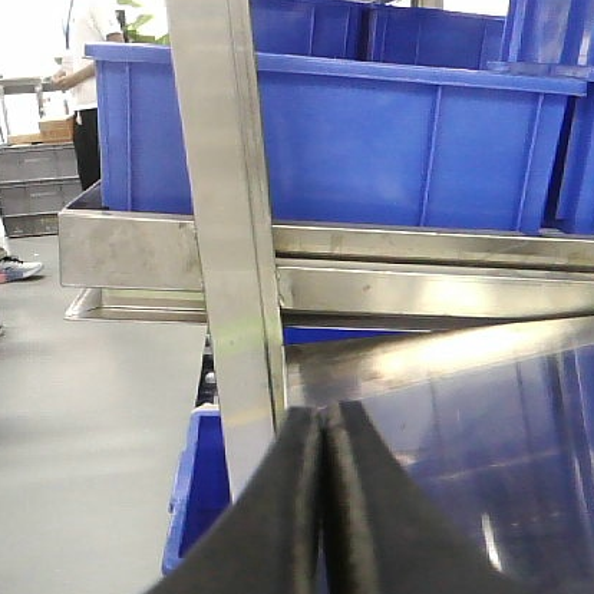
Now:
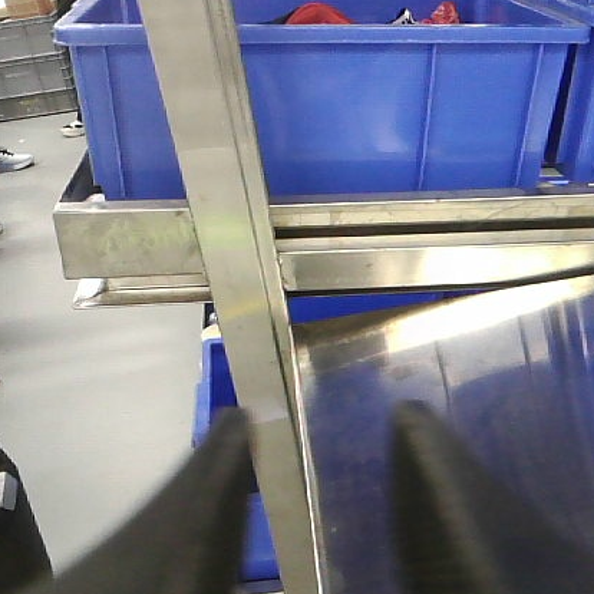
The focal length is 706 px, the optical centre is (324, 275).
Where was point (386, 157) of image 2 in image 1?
[389, 200]
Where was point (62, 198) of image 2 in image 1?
[69, 208]
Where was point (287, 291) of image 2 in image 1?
[283, 309]
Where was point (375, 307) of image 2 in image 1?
[372, 336]
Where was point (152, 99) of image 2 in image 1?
[168, 119]
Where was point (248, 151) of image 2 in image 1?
[255, 157]
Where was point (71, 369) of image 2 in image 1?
[51, 468]
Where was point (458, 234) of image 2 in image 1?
[458, 269]
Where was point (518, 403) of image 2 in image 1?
[516, 409]
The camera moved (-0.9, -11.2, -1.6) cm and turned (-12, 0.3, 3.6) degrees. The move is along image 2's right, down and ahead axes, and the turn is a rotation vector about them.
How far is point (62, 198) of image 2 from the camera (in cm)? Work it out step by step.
In image 1: (69, 208)
Lens distortion: small
Without the rotation = (69, 208) rotated by (12, -0.3, -3.6) degrees = (46, 71)
Shift in y = 71 − 198 = -127 px
Pixels from centre = 71 − 275 = -204 px
Depth = (focal length × move down − pixels from centre × move ahead) ÷ shift = (706 × (-11.2) − (-204) × (-1.6)) ÷ (-127) = (-7907.2 − 326.4) ÷ (-127) = -8233.6 ÷ (-127) = 64.8 cm
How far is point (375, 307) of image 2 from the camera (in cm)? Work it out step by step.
In image 1: (372, 336)
Lens distortion: small
Without the rotation = (372, 336) rotated by (12, -0.3, -3.6) degrees = (368, 185)
Shift in y = 185 − 307 = -122 px
Pixels from centre = 185 − 275 = -90 px
Depth = (focal length × move down − pixels from centre × move ahead) ÷ shift = (706 × (-11.2) − (-90) × (-1.6)) ÷ (-122) = (-7907.2 − 144) ÷ (-122) = -8051.2 ÷ (-122) = 66.0 cm
